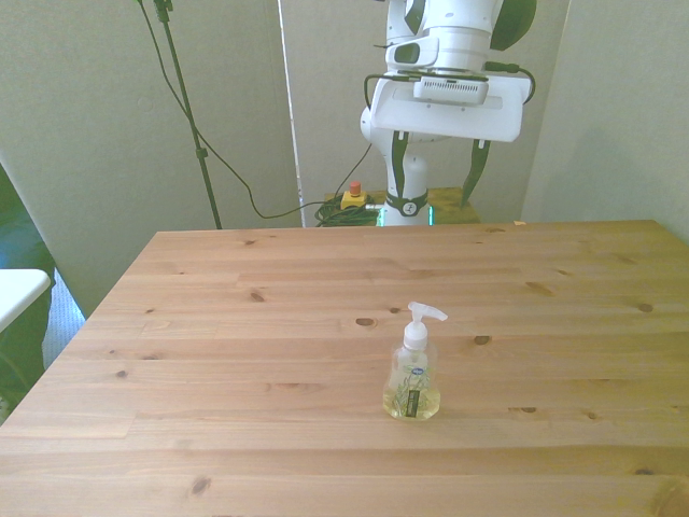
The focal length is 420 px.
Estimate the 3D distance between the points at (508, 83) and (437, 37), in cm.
10.7
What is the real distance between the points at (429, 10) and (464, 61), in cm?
8.4
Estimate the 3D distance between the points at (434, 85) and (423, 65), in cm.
3.1
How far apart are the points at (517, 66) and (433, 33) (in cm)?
11.7
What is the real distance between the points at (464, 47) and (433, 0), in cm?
7.2
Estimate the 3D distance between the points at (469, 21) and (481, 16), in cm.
1.7
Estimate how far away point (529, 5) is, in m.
0.571
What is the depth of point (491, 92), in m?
0.540
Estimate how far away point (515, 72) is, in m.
0.541
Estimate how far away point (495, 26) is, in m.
0.584
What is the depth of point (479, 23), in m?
0.503
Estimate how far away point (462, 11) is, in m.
0.499
